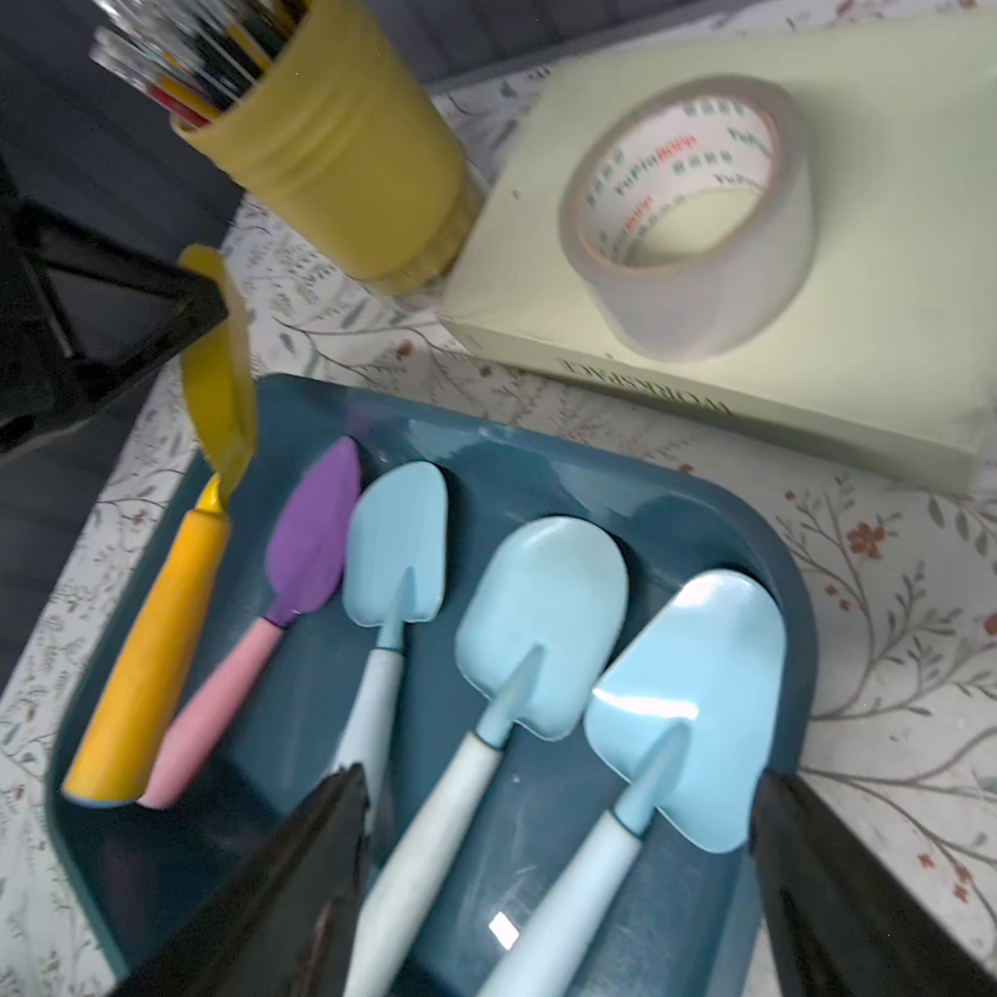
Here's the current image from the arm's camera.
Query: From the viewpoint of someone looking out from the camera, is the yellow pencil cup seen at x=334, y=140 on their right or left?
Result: Left.
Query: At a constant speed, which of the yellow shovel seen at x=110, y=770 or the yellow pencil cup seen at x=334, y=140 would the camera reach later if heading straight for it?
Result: The yellow pencil cup.
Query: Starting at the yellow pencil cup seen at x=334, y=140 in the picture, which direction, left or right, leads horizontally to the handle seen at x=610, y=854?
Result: Right.
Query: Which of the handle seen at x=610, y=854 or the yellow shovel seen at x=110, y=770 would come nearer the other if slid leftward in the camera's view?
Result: The handle.
